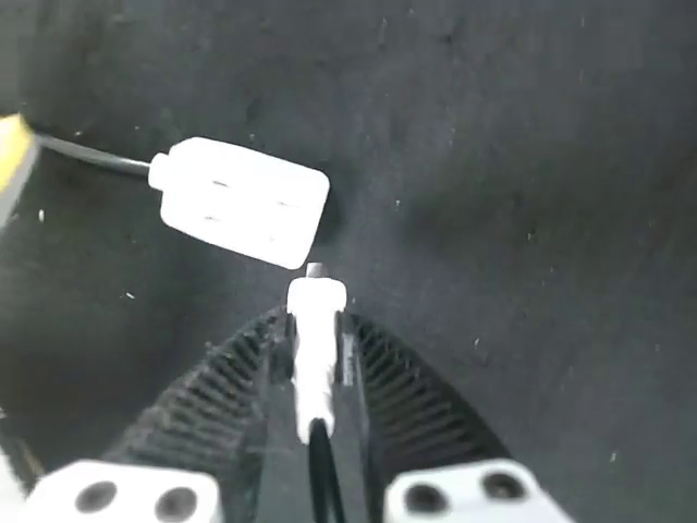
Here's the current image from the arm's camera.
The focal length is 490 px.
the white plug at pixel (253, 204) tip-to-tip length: 0.058 metres.
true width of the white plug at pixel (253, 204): 0.032 metres.
